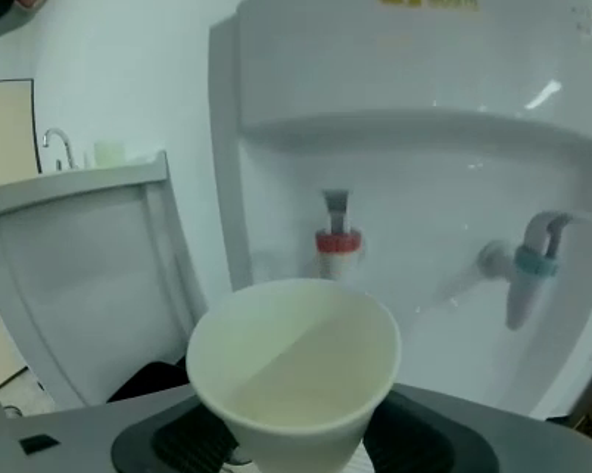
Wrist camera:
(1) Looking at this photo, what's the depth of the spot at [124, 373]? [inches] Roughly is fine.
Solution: 16 in, roughly.
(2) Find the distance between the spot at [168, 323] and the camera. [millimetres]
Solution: That's 554 mm.
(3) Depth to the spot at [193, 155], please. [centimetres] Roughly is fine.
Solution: I'd estimate 58 cm.
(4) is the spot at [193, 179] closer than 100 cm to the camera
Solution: yes
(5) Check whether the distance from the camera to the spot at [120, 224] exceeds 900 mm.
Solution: no
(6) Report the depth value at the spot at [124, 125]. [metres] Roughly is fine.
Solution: About 0.42 m.
